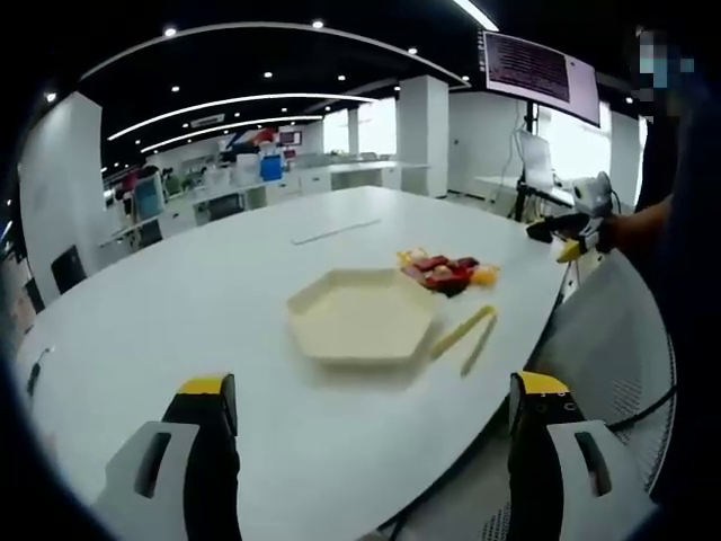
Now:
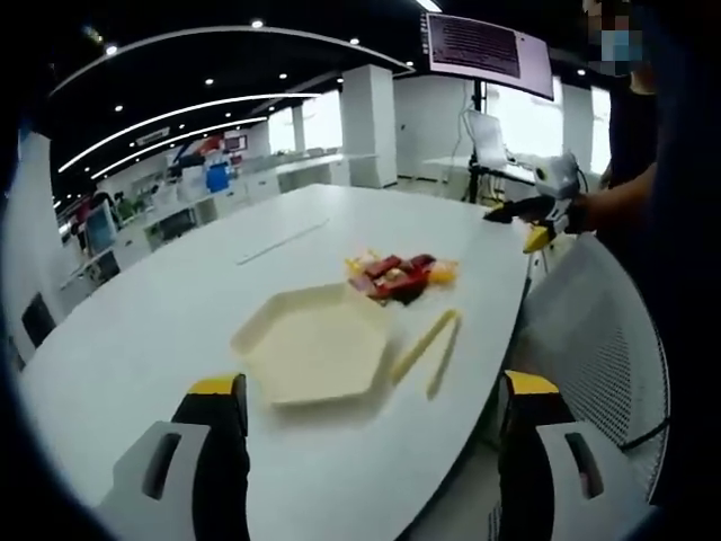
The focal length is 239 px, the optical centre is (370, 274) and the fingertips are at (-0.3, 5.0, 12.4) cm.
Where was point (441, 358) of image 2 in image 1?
[476, 345]
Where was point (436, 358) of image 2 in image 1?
[472, 344]
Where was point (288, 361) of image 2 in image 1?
[338, 326]
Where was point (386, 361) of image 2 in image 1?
[428, 338]
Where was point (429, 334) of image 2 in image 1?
[468, 323]
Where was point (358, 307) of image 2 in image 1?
[407, 290]
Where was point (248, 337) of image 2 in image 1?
[303, 301]
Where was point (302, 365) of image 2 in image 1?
[351, 331]
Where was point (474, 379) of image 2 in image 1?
[503, 366]
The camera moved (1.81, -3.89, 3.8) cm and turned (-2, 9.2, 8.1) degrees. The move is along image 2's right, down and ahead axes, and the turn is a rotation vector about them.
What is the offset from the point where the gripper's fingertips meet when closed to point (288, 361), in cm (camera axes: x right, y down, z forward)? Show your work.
Match in image 1: (338, 326)
Lens distortion: too large to triangulate
Estimated depth ≈ 27.7 cm
Right of the camera ≈ -10.3 cm
Down from the camera ≈ 11.1 cm
From the fingertips = (right, down, depth) - fingertips = (-10.3, 11.1, 27.7) - (-0.3, 5.0, 12.4) = (-10.0, 6.1, 15.3) cm
Between the fingers? no
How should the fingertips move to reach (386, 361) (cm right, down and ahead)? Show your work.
Match in image 1: (428, 338)
Lens distortion: small
Corrected for the turn = (428, 338) rotated by (2, -9.2, -8.1) degrees = (396, 322)
Parallax in y = 322 - 361 = -39 px
Pixels from centre = 322 - 274 = 48 px
Depth = (focal length * move down - pixels from centre * move ahead) / parallax = (239 * (-3.89) - 48 * 3.8) / (-39) = (-929.71 - 182.4) / (-39) = -1112.11 / (-39) = 28.5 cm
Right of the camera ≈ 2.1 cm
Down from the camera ≈ 10.9 cm
From the fingertips = (right, down, depth) - fingertips = (2.1, 10.9, 28.5) - (-0.3, 5.0, 12.4) = (2.4, 5.9, 16.1) cm
Between the fingers? no
